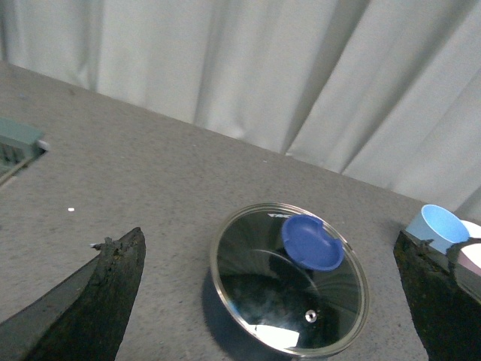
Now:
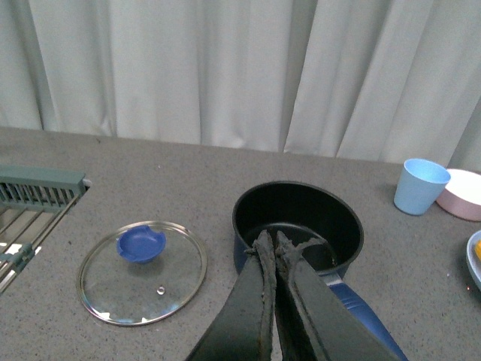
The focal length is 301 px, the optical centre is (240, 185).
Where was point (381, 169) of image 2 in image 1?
[387, 200]
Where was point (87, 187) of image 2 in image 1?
[43, 150]
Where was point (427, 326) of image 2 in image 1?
out of view
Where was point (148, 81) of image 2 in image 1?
[145, 35]
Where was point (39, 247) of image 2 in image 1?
out of view
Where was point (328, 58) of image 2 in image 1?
[367, 62]
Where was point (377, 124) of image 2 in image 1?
[398, 151]
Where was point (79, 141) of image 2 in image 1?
[47, 86]
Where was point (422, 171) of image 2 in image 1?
[436, 221]
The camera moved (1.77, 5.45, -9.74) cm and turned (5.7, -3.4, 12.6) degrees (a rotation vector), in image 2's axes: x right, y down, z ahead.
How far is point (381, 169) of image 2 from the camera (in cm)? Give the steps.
Same point in image 1: (387, 200)
Lens distortion: small
Corrected for the turn = (387, 200) rotated by (-5.7, 3.4, -12.6) degrees = (414, 195)
Parallax in x = 414 − 381 = 33 px
Pixels from centre = 414 − 240 = 174 px
Depth = (focal length × move right − pixels from centre × move ahead) / parallax = (301 × 1.77 − 174 × (-9.74)) / 33 = (532.77 − (-1694.76)) / 33 = 2227.53 / 33 = 67.5 cm
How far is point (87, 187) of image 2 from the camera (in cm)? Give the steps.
Same point in image 1: (43, 150)
Lens distortion: small
Corrected for the turn = (43, 150) rotated by (-5.7, 3.4, -12.6) degrees = (68, 221)
Parallax in y = 221 − 187 = 34 px
Pixels from centre = 221 − 185 = 36 px
Depth = (focal length × move down − pixels from centre × move ahead) / parallax = (301 × 5.45 − 36 × (-9.74)) / 34 = (1640.45 − (-350.64)) / 34 = 1991.09 / 34 = 58.6 cm
